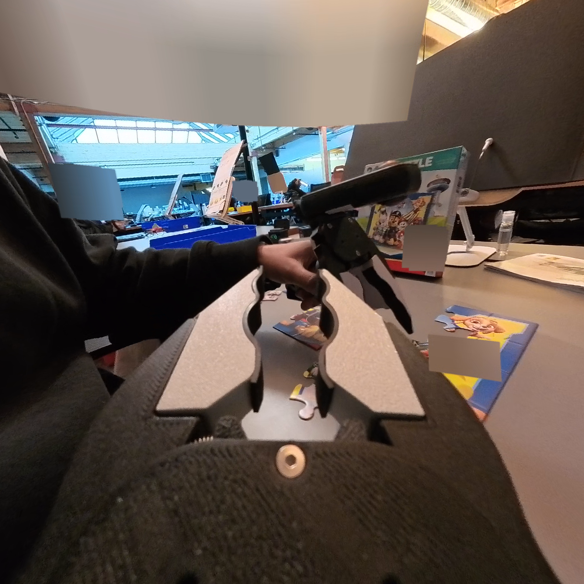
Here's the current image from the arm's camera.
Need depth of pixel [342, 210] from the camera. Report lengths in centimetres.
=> It's 23.9 centimetres away.
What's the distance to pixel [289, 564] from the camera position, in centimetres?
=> The depth is 3.8 centimetres.
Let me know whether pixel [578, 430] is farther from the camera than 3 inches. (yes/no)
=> yes
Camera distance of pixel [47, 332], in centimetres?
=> 21.5 centimetres or so.
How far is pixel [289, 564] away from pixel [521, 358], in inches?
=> About 11.9 inches.
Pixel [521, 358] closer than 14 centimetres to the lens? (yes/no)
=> no
